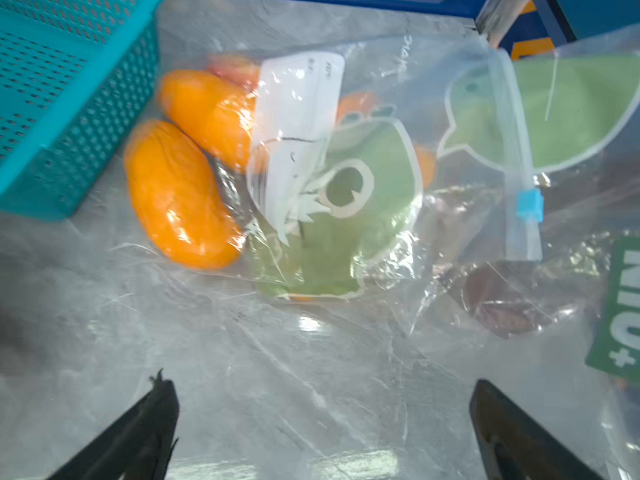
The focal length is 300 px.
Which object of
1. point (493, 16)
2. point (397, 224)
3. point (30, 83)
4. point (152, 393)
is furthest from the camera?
point (493, 16)

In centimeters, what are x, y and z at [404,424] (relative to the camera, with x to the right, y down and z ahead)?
(7.5, 15.2, 26.8)

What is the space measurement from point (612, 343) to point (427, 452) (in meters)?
0.18

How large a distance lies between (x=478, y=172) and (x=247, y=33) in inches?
14.57

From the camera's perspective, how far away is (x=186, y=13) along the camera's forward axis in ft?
1.30

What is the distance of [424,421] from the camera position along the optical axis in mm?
271

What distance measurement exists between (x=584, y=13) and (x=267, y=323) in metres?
0.53

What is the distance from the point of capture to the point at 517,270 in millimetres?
166

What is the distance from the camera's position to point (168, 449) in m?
0.09

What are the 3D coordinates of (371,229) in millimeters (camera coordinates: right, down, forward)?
(34, -7, 194)

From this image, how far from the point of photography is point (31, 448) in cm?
23.2

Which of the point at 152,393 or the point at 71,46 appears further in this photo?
the point at 71,46

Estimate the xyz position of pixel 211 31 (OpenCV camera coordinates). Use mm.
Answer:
(-146, -263, 390)

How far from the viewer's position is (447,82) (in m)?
0.22

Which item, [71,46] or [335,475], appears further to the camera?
[71,46]

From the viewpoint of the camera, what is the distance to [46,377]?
0.25 meters

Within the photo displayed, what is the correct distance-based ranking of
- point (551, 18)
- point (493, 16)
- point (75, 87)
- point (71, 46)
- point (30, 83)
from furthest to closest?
1. point (493, 16)
2. point (551, 18)
3. point (71, 46)
4. point (30, 83)
5. point (75, 87)

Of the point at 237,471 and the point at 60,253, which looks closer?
the point at 237,471

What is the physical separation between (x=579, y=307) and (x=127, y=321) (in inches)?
12.78

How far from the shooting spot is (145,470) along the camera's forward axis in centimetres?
8.5

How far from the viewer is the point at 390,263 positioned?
0.19 m

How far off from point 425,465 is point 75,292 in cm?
33.7

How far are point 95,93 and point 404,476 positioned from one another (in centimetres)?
37.7
